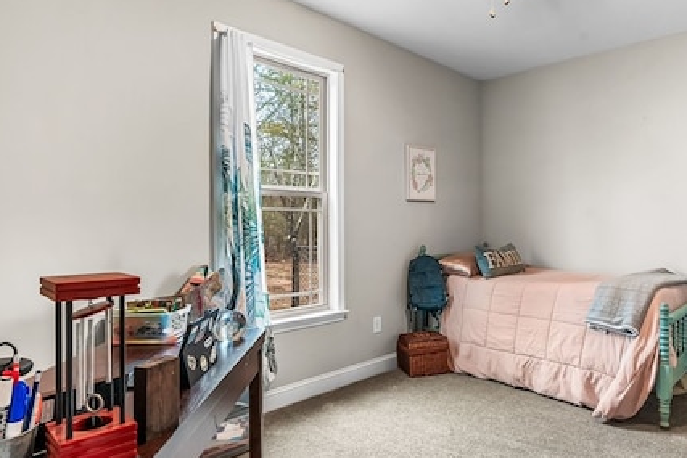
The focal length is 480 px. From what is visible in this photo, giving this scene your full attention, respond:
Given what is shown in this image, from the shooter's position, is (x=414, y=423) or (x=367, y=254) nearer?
(x=414, y=423)

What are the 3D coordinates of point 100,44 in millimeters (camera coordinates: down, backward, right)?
(-876, -2455, -1127)

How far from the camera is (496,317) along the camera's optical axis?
3446 millimetres

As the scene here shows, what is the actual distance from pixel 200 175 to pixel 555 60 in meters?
3.19

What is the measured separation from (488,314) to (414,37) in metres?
2.21

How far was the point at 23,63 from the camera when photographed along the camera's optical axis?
2245 millimetres

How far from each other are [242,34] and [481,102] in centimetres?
272

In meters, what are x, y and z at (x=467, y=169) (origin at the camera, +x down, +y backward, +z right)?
(-0.59, -4.60, 1.23)

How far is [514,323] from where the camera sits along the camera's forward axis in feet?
10.9

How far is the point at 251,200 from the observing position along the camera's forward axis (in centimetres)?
291

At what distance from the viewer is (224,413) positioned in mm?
1509

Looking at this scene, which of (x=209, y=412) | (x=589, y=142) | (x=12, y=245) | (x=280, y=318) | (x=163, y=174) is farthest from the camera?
(x=589, y=142)

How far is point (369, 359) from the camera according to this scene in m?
3.72

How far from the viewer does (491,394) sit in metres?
3.21

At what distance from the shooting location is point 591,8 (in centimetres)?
303

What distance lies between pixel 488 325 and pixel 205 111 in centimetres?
241

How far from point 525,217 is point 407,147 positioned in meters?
1.39

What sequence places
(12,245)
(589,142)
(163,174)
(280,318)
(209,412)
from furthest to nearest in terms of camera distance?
(589,142) > (280,318) > (163,174) > (12,245) > (209,412)

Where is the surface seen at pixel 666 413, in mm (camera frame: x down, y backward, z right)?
(1065, -2529, 1857)

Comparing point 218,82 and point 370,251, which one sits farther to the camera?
point 370,251

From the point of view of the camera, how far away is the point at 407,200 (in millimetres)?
3989

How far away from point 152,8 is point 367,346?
2584mm

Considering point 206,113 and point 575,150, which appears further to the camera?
point 575,150
